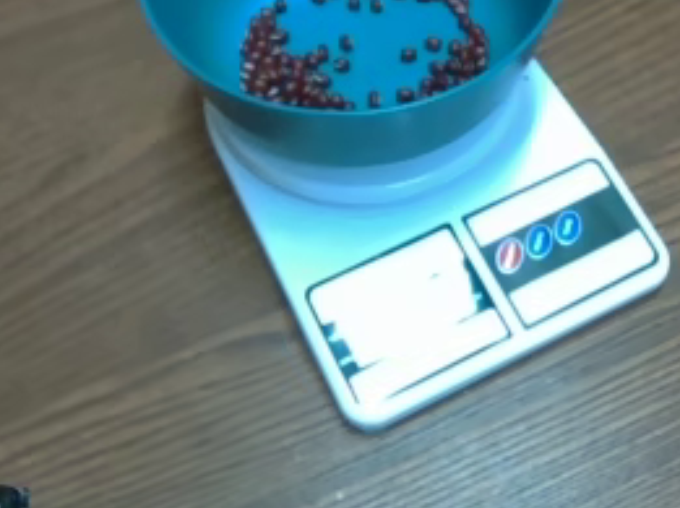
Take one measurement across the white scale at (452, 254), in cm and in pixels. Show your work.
True size ~ 15.2 cm
Edges: (278, 275), (583, 122)
Apparent size = sqrt((583 - 278)**2 + (275 - 122)**2) = 341 px
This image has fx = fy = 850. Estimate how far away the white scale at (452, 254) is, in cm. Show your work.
Distance from the camera = focal length * true size / apparent size = 850 * 15.2 / 341 = 37.9 cm
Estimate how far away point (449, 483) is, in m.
0.331
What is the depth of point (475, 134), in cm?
35.5
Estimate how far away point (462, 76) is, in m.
0.373
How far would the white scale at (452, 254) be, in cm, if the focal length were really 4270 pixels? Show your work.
Distance from the camera = focal length * true size / apparent size = 4270 * 15.2 / 341 = 190.3 cm
